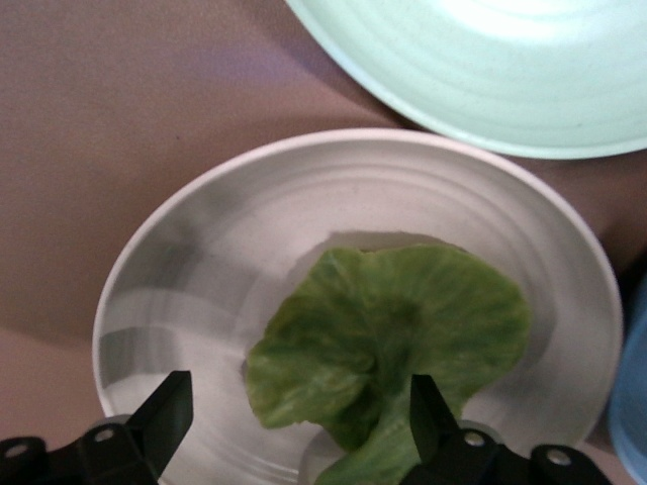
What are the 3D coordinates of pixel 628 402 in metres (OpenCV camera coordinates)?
(0.131, 0.068, 0.169)

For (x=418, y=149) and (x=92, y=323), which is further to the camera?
(x=92, y=323)

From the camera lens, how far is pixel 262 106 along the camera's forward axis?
132 millimetres

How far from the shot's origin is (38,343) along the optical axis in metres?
0.17

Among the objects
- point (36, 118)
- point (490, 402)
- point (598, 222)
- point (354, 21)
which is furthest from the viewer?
point (490, 402)

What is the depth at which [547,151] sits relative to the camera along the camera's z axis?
11.3 centimetres

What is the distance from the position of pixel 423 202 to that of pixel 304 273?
5.3 cm

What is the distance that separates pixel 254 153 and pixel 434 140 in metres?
0.05

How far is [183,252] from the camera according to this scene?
14.1 centimetres

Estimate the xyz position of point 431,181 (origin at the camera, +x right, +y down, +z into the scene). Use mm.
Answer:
(36, -23, 137)

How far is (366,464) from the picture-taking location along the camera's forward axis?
16.7 cm

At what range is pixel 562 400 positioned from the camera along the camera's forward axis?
6.55 inches

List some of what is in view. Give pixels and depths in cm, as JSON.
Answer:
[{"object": "crinkled green lettuce", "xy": [394, 345], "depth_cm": 15.6}, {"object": "pale mint-green plate", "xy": [505, 61], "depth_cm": 12.3}, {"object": "beige plate", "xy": [203, 263], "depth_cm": 14.8}]

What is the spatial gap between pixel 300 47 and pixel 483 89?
0.06m

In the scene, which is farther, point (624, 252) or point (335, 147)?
point (624, 252)

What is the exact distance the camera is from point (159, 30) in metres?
0.12

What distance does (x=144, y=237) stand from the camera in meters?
0.12

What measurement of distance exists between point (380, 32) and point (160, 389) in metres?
0.14
